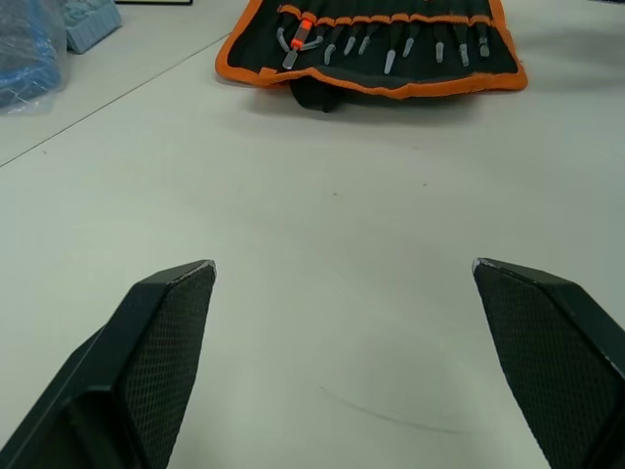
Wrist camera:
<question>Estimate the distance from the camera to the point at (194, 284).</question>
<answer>3.4 inches.</answer>
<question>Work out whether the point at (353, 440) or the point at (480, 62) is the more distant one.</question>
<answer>The point at (480, 62).</answer>
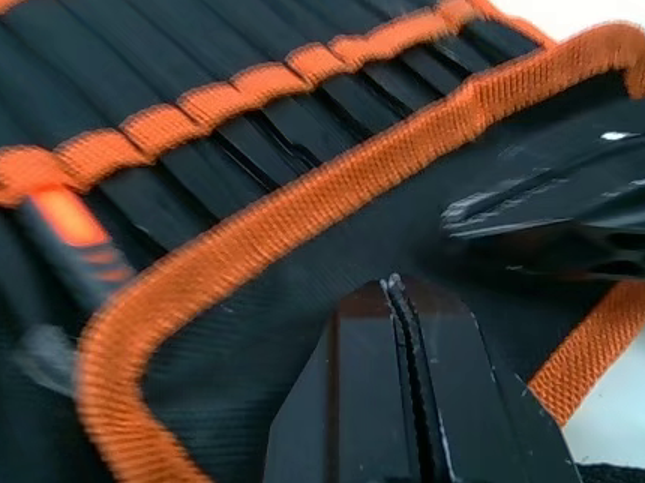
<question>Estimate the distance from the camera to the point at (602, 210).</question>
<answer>3.9 inches.</answer>
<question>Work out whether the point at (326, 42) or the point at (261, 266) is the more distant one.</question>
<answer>The point at (326, 42).</answer>
